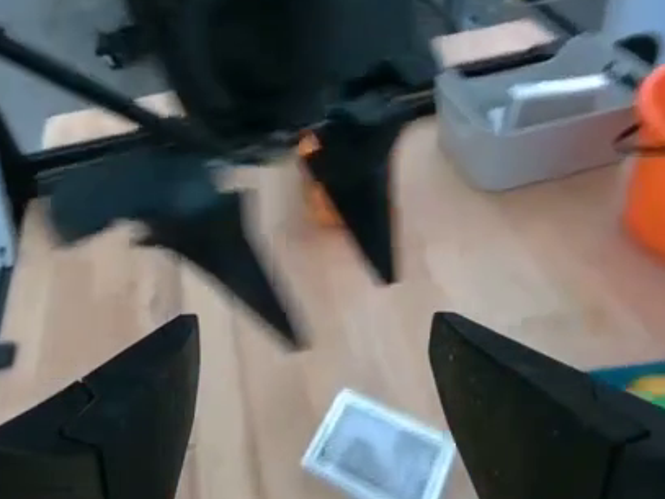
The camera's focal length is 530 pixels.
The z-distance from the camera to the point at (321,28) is 16.9 cm.
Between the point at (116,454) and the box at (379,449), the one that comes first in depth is the point at (116,454).
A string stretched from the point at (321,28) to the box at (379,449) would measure 30.2 cm.
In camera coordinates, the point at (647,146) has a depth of 44.8 cm.
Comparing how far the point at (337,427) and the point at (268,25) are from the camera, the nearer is the point at (268,25).
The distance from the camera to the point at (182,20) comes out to 17.3 cm.
